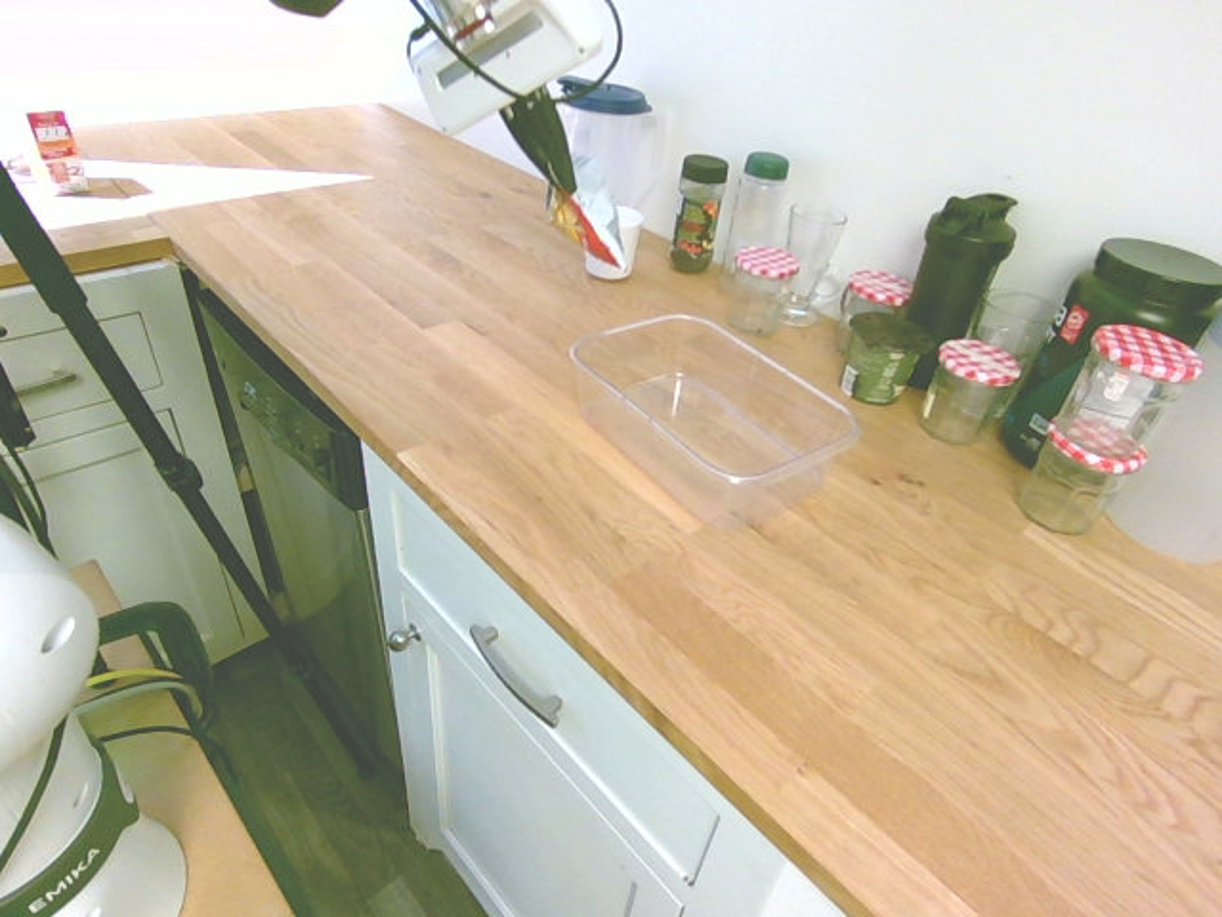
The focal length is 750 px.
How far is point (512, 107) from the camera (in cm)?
70.5
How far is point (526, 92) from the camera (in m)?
0.689
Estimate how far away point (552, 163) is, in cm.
72.4
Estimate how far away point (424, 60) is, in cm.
70.8
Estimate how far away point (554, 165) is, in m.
0.725
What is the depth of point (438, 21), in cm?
64.8
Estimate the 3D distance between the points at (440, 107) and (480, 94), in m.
0.055
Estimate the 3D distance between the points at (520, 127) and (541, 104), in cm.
3.3
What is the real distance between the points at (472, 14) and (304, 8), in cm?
14.1
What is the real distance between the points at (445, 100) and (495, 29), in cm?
9.7
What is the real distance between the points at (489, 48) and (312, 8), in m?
0.155
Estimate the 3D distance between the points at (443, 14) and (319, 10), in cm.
10.5
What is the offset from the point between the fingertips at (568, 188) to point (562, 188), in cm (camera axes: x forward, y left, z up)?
-1.1, 0.5, -0.4
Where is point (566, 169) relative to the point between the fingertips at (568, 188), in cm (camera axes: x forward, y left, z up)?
-1.6, 0.1, 1.3
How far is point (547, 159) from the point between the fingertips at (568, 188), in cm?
3.6
